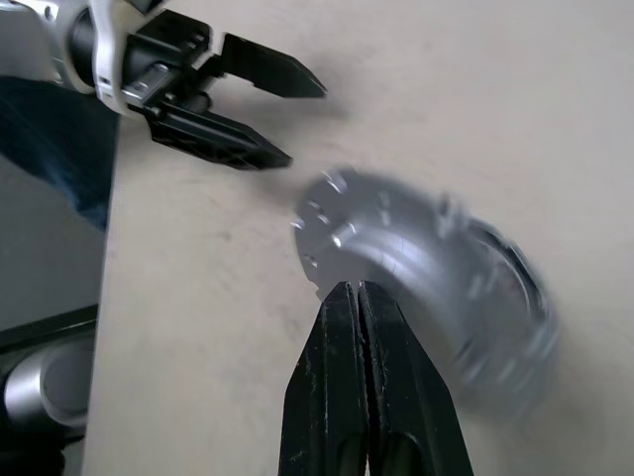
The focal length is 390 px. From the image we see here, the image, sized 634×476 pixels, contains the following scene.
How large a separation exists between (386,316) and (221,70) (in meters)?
0.233

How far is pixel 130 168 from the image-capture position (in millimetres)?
305

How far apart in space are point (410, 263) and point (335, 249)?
0.024 metres

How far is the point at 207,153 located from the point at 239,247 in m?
0.062

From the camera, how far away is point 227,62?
0.257 metres

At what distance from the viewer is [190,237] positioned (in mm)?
260

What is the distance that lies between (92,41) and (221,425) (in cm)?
22.3

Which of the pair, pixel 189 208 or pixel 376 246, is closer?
pixel 376 246

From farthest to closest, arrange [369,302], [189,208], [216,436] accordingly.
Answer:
[189,208] > [216,436] > [369,302]

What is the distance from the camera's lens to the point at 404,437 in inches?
2.25

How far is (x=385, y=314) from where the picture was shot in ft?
0.259

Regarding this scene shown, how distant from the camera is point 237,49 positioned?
0.251 metres

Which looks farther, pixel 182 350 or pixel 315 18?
pixel 315 18

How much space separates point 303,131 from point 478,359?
0.723 feet

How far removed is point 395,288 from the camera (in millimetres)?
98

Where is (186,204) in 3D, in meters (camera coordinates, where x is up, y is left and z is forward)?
(0.023, 0.089, 0.274)

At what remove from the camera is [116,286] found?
0.868ft

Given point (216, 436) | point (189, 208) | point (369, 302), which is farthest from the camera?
point (189, 208)

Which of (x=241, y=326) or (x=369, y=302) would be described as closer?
(x=369, y=302)

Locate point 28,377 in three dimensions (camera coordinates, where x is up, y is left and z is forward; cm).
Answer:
(-10.5, 21.4, 29.0)

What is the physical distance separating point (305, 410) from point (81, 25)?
25.6 centimetres

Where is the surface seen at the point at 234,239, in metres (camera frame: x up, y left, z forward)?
(-0.001, 0.051, 0.253)

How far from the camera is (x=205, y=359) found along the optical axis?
0.219 meters
